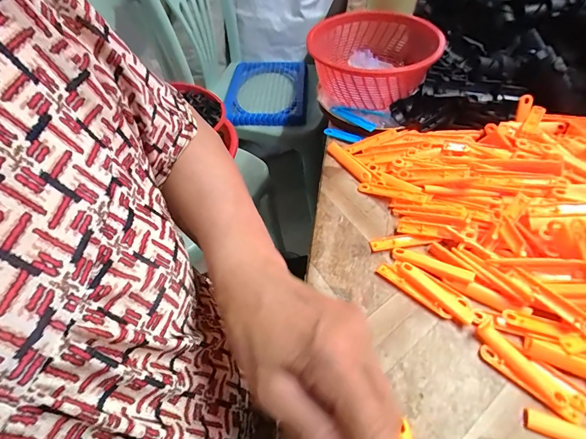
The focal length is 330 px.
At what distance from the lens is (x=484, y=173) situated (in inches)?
14.42

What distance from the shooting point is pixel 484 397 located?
264 millimetres

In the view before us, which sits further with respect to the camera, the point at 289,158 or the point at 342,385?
the point at 289,158

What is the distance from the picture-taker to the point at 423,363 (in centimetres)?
27.9

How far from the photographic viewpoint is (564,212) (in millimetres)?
321

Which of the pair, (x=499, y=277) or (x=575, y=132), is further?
(x=575, y=132)

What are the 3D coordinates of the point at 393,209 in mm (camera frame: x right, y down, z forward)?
(114, -11, 378)

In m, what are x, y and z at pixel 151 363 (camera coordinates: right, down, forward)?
(-0.088, 0.089, 0.207)

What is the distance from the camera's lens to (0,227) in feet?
0.460

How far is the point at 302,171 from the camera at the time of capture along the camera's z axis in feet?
3.354

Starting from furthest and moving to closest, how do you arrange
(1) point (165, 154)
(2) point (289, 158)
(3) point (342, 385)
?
(2) point (289, 158) → (1) point (165, 154) → (3) point (342, 385)

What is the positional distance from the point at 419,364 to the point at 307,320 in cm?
15.2

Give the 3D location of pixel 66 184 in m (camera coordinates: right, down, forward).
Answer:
(-0.115, -0.018, 0.169)

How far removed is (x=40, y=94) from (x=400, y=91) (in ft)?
1.378

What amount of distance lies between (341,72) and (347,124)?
0.070 m

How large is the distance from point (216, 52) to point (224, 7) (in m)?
0.172

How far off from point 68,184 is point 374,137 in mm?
363

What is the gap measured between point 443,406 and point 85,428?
24.2cm

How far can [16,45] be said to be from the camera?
0.518ft

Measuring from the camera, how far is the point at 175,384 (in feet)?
0.697

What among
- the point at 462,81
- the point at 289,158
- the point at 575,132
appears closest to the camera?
the point at 575,132

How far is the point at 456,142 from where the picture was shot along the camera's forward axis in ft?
1.338

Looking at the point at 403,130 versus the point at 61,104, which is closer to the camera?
the point at 61,104
